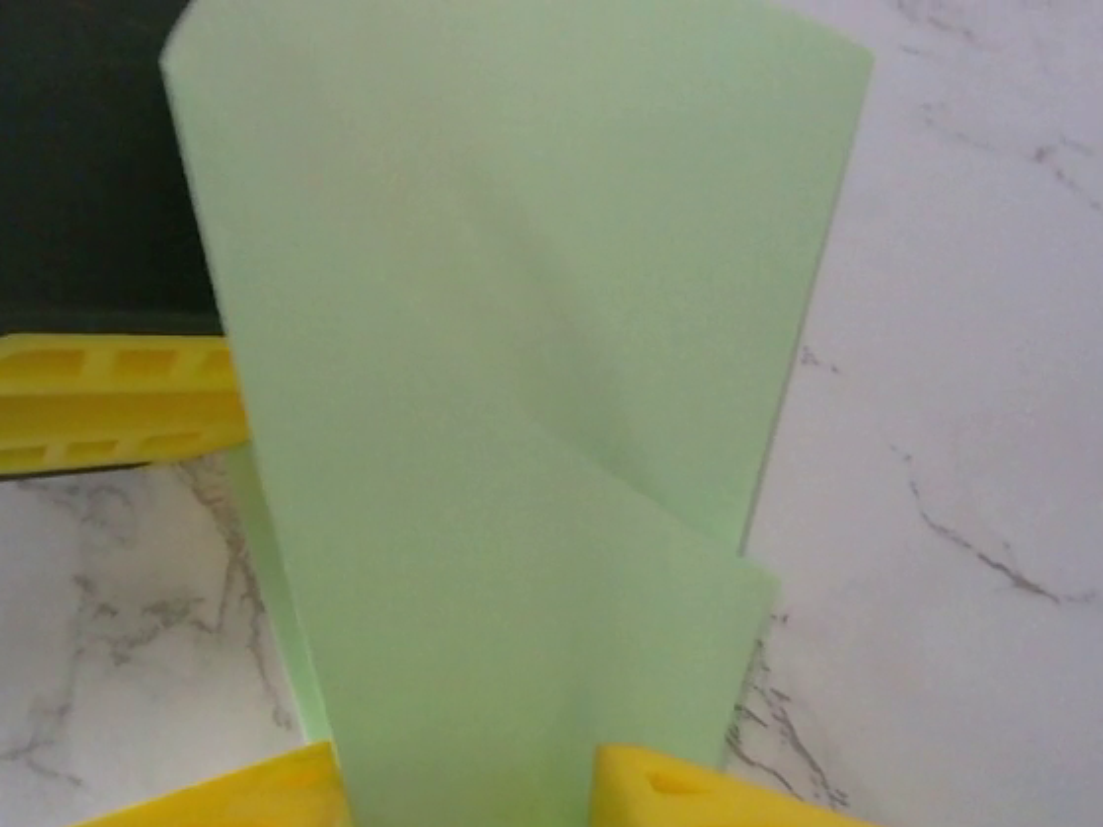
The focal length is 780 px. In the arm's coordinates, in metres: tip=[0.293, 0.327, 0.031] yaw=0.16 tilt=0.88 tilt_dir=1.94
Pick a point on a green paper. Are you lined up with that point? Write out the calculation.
Green paper: at (514, 231)
Going straight down, the gripper lands at: (498, 782)
Error right in the picture ~ 0.004 m
Error up in the picture ~ 0.086 m
Picture right, in the arm's axes = (cos(yaw), sin(yaw)) = (cos(0.16), sin(0.16)) = (0.987, 0.159)
Picture up, in the arm's axes = (-sin(yaw), cos(yaw)) = (-0.159, 0.987)
Move = error right * picture right + error up * picture up = 0.004 * (0.987, 0.159) + 0.086 * (-0.159, 0.987) = (-0.010, 0.086) m
New position = tip + move = (0.293, 0.327) + (-0.010, 0.086) = (0.283, 0.413) m
Length of the move = sqrt((-0.010)**2 + 0.086**2) = 0.087 m
Lined up (within 0.02 m)? 0.087 >= 0.02, so no
